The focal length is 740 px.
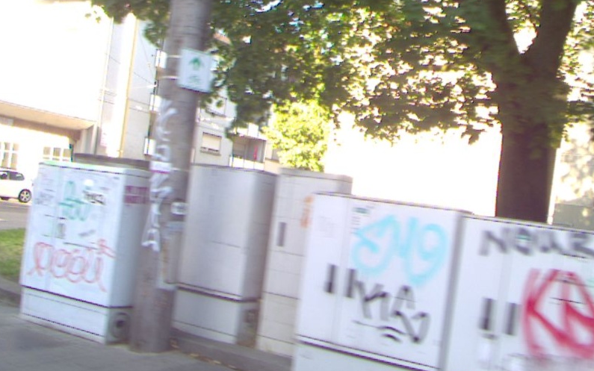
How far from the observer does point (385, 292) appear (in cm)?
505

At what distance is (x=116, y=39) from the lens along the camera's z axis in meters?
47.4

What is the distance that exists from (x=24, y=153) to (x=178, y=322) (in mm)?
47004

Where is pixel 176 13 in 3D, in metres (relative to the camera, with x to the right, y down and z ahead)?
(-0.94, -1.31, 5.95)

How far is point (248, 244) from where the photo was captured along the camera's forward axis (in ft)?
20.4

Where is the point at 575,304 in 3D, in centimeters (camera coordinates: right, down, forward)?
(169, 69, 436)

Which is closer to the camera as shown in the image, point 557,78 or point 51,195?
point 51,195

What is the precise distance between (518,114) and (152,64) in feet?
146

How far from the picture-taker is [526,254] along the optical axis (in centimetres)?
456

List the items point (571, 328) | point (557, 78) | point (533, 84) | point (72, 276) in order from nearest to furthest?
point (571, 328) < point (72, 276) < point (557, 78) < point (533, 84)

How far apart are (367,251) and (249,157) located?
5602cm

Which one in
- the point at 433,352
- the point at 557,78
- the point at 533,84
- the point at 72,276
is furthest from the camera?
the point at 533,84

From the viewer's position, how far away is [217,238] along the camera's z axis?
637cm

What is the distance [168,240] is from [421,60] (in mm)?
3339

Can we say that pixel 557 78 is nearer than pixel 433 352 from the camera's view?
No

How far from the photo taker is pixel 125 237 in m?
6.18

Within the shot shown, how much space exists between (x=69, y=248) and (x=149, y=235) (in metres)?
0.91

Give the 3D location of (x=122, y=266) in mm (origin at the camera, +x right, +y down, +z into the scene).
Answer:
(-1444, 647, 6157)

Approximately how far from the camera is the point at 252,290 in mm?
6313

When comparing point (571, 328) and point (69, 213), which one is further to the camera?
point (69, 213)

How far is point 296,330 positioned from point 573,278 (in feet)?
7.66

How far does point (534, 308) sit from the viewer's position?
449 centimetres

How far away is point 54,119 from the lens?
4408 cm
